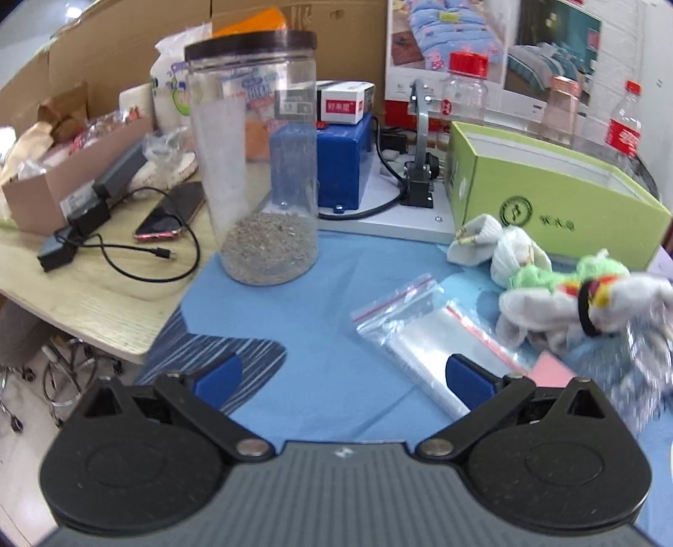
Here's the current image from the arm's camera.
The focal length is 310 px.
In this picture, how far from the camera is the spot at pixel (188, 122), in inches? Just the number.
18.1
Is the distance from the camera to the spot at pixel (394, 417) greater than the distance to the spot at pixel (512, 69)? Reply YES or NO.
NO
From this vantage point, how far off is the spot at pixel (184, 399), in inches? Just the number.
2.9
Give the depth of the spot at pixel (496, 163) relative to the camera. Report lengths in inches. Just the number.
9.3
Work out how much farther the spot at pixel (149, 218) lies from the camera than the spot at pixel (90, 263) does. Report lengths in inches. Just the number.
2.2
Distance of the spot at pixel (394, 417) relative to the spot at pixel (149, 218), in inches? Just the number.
14.8
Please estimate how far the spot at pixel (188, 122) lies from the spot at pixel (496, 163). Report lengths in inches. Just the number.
19.8
